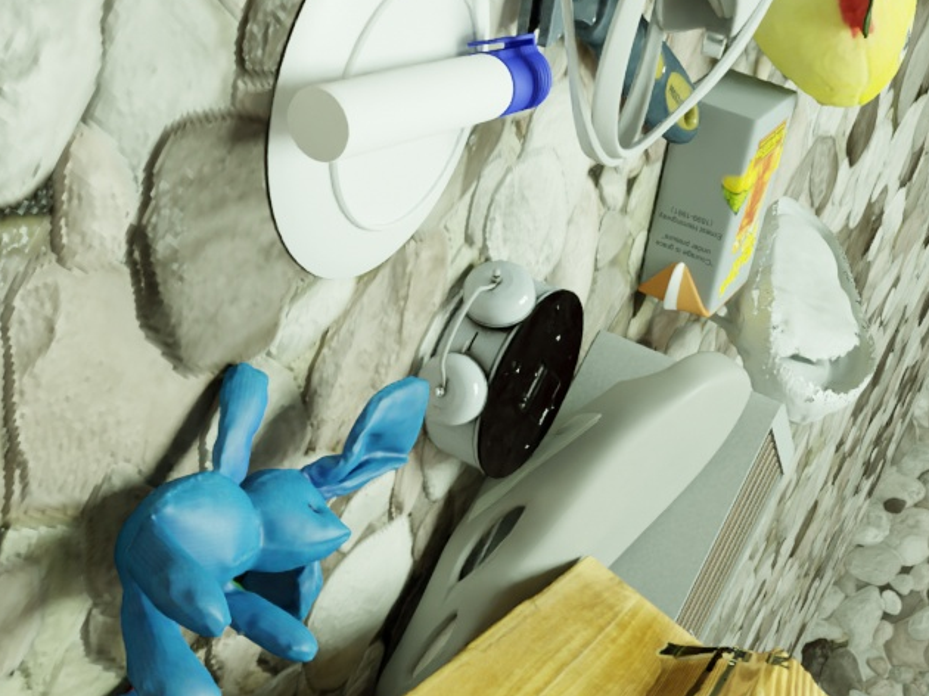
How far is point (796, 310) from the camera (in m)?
0.852
